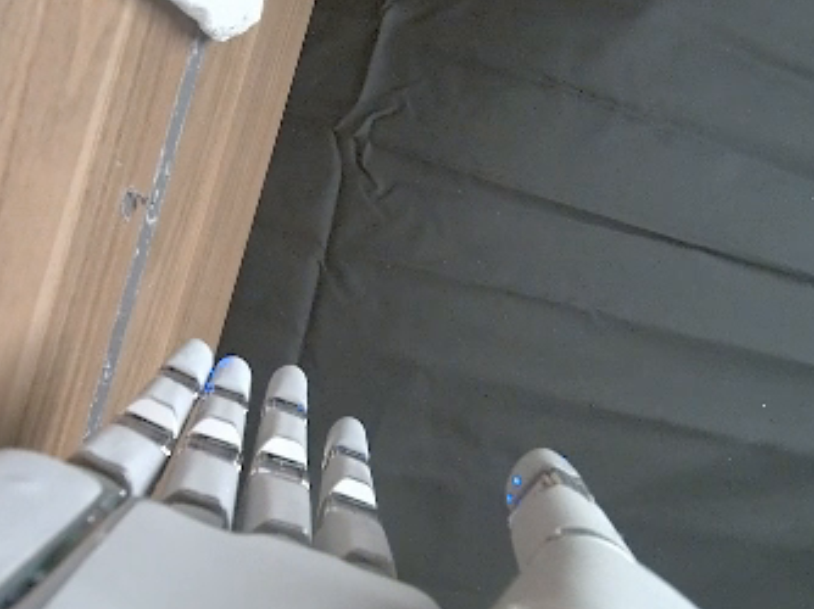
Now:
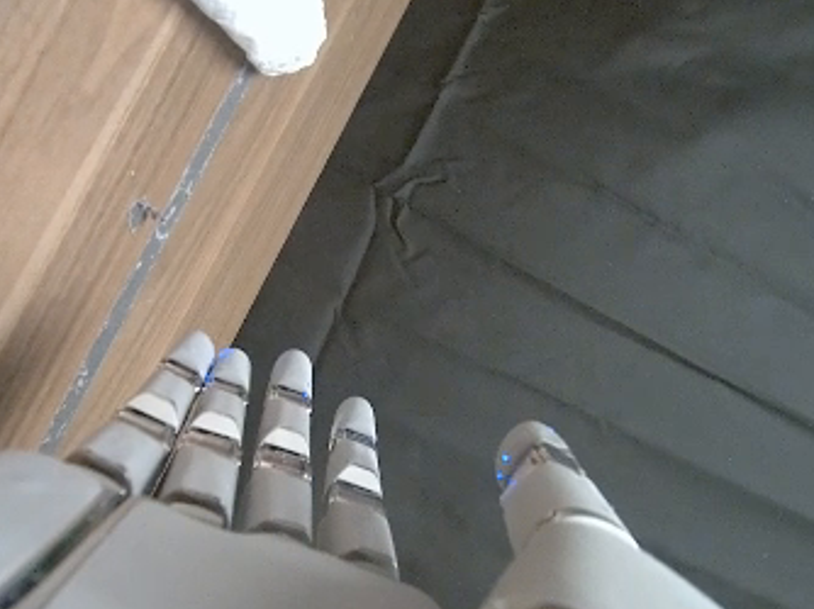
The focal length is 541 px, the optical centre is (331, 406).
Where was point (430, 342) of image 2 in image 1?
[415, 272]
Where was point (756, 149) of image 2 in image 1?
[701, 10]
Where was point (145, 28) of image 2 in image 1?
[108, 19]
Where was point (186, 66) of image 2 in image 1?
[148, 49]
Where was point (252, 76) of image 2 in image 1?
[204, 45]
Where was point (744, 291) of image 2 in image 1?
[709, 155]
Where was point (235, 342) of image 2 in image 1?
[229, 323]
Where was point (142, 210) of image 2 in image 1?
[132, 198]
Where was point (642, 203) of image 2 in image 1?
[597, 89]
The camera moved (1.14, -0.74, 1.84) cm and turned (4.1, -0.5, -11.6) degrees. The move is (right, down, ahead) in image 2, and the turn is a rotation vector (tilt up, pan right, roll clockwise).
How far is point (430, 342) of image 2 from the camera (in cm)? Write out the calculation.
In image 1: (415, 272)
Lens distortion: small, but non-square pixels can throw off triangulation
Depth by eye ≈ 53.1 cm
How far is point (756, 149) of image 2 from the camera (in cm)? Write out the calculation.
In image 1: (701, 10)
Lens distortion: small, but non-square pixels can throw off triangulation
Depth by eye ≈ 53.8 cm
